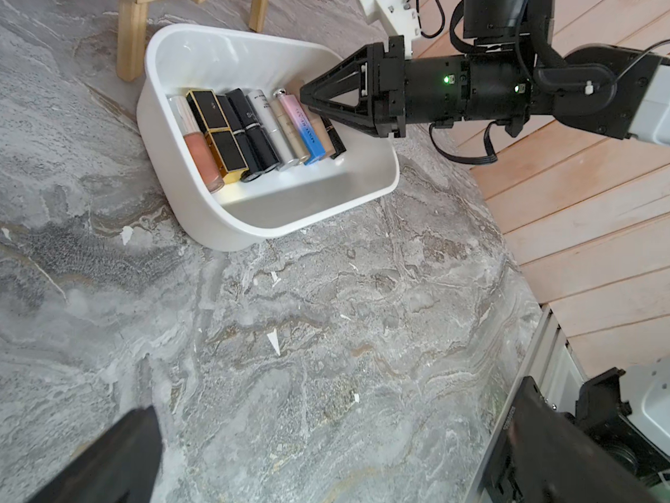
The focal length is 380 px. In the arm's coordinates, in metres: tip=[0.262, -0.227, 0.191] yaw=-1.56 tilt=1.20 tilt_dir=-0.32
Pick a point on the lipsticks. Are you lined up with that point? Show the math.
Lipsticks: at (255, 129)
Going straight down, the gripper lands at: (130, 456)
Offset right in the picture ≈ 0.027 m
Offset up in the picture ≈ 0.229 m
Picture right, in the arm's axes = (cos(yaw), sin(yaw)) = (cos(-1.56), sin(-1.56)) = (0.011, -1.000)
Picture up, in the arm's axes = (-sin(yaw), cos(yaw)) = (1.000, 0.011)
Move = offset right × picture right + offset up × picture up = 0.027 × (0.011, -1.000) + 0.229 × (1.000, 0.011) = (0.229, -0.024) m
New position = tip + move = (0.262, -0.227) + (0.229, -0.024) = (0.491, -0.251) m
Length of the move = √(0.229² + (-0.024)²) = 0.230 m
Lined up (within 0.02 m)? 0.230 ≥ 0.02, so no
